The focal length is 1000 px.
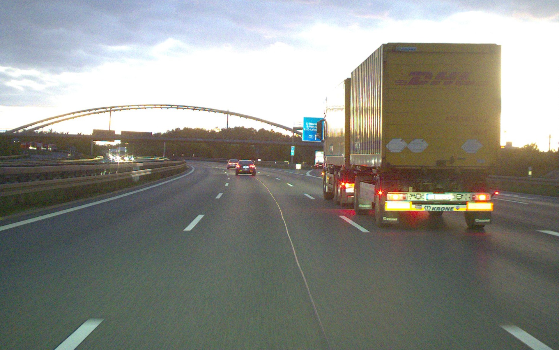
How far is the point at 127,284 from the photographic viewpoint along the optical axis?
38.6ft

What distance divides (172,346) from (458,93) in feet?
43.2

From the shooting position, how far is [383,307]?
10.1m

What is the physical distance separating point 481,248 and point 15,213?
1218 centimetres

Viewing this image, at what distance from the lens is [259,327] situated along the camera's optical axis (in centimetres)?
891

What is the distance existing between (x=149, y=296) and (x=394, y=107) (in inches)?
424

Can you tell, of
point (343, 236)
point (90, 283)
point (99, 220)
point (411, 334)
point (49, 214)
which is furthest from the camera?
point (49, 214)

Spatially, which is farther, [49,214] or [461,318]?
[49,214]

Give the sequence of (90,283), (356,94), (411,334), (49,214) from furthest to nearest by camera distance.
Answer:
(356,94), (49,214), (90,283), (411,334)

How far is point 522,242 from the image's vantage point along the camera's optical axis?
1804 centimetres

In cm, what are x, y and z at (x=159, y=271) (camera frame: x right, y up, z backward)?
(-155, -130, -1305)

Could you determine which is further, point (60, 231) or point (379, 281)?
point (60, 231)

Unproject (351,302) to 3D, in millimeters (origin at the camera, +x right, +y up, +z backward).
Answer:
(771, -1354, -10374)

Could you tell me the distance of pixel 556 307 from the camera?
1015cm

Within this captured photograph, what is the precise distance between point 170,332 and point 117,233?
35.2 feet

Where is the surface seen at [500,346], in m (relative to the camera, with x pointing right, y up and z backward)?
(1.81, -1.41, -8.09)

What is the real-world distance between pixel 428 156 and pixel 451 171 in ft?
5.53

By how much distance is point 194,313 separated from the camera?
970cm

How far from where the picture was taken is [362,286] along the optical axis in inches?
465

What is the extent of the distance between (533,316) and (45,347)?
4.61 metres

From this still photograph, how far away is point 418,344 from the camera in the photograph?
814 cm

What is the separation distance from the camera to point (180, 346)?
7.99 m

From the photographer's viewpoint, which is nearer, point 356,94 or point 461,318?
point 461,318
